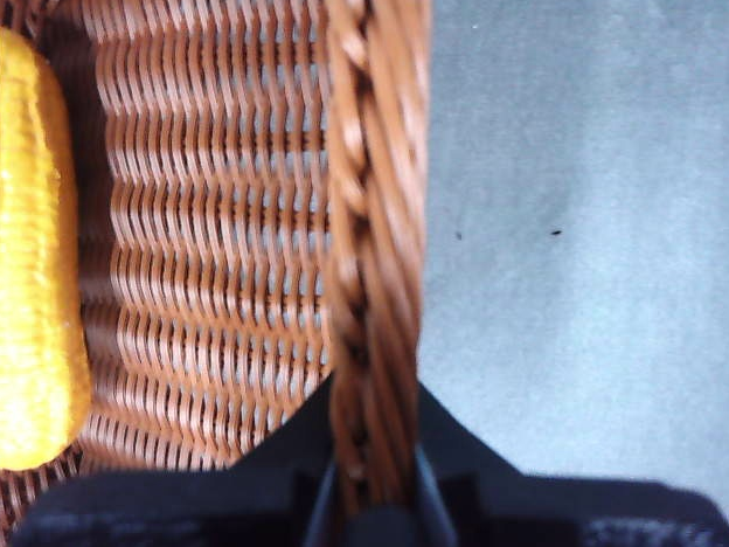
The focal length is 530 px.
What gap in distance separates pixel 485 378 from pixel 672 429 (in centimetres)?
10.9

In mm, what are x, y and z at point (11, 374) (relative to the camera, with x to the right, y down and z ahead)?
(-123, 35, 187)

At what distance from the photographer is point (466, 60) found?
0.286 metres

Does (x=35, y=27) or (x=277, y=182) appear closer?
(x=277, y=182)

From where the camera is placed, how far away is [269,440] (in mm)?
90

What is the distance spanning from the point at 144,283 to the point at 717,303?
290 mm

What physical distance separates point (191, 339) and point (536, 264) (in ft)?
0.633

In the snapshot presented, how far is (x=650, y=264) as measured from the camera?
289 mm

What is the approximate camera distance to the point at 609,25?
0.906 ft

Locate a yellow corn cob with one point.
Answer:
(35, 260)

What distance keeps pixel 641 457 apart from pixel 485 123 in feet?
0.693

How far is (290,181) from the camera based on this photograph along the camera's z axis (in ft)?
0.564

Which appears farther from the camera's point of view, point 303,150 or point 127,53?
point 127,53

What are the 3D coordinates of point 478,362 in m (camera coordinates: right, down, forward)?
(0.067, 0.052, 0.307)

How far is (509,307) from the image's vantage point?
0.300 meters

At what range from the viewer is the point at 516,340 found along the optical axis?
0.992 feet

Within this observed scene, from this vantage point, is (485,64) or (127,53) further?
(485,64)

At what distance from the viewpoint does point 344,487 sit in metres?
0.091
